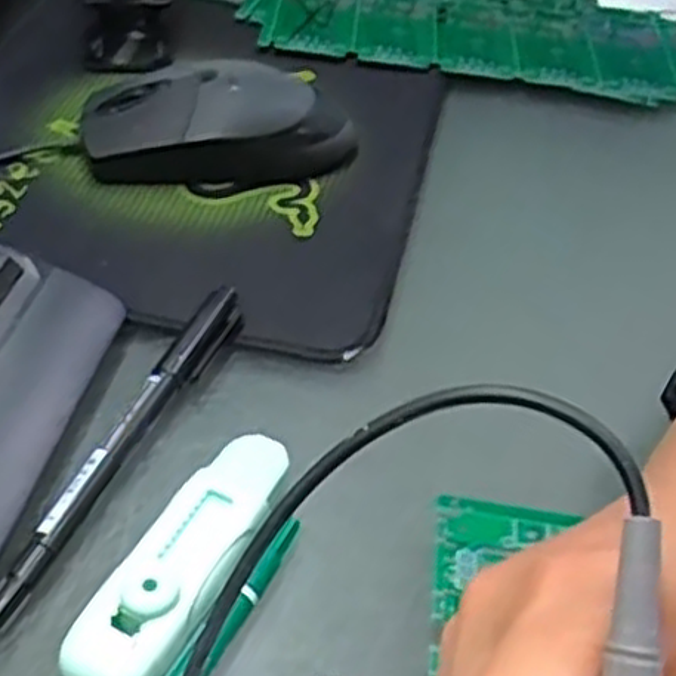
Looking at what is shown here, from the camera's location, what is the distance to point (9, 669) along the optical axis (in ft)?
0.83

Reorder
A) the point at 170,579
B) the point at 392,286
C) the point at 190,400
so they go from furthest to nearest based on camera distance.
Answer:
the point at 392,286 → the point at 190,400 → the point at 170,579

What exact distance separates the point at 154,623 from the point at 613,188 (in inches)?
11.84

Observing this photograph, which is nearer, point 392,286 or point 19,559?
point 19,559

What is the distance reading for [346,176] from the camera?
16.63 inches

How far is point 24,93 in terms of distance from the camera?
44.6 cm

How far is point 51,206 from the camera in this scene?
0.39 meters

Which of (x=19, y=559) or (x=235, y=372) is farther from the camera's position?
(x=235, y=372)

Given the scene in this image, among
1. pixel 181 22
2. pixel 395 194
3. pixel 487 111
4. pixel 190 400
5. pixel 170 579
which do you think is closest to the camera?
pixel 170 579

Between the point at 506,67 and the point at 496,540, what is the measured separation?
283mm

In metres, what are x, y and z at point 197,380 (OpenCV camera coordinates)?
(-0.046, 0.014, 0.328)

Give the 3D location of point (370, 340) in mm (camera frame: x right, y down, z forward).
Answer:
(11, 1, 345)

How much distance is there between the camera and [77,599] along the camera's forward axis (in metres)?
0.27

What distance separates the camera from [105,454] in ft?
0.96

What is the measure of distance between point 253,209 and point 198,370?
0.10 m

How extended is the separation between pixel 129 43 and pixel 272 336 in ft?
0.70

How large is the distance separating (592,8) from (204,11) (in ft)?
0.73

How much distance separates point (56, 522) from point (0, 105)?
23.4 cm

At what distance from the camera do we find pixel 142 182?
0.41 meters

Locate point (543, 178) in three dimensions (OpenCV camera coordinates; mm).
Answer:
(95, -74, 457)

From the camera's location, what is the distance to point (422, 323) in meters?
0.36

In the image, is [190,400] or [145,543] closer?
[145,543]

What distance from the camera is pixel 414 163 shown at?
438mm
